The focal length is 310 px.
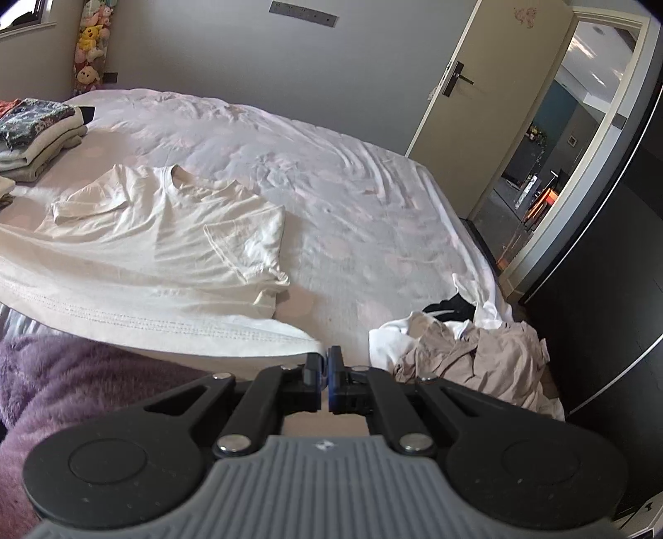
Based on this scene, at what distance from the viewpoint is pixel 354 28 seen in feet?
4.868

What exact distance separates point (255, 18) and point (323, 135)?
1.187m

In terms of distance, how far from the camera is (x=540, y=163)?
4.311 m

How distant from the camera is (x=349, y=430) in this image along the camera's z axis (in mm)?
375

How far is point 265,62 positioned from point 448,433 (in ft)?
7.144

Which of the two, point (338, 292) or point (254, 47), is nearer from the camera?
point (338, 292)

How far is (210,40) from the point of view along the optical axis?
58.38 inches

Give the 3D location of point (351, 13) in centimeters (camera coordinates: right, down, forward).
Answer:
(15.4, -167.5, 141.2)

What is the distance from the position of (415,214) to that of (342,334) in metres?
0.562

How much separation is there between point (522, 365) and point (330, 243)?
44.3 centimetres

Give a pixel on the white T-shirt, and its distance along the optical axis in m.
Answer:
[137, 232], 0.490 m

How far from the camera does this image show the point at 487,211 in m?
3.165

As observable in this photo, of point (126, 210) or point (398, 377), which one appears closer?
point (398, 377)

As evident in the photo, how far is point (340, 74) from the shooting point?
5.555 feet

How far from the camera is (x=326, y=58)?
1628mm

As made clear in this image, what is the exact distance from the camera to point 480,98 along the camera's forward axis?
161.4 centimetres

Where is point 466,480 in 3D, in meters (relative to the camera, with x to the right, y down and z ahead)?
(0.025, 0.036, 0.043)

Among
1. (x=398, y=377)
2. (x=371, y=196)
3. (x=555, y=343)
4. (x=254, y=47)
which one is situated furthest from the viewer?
(x=254, y=47)
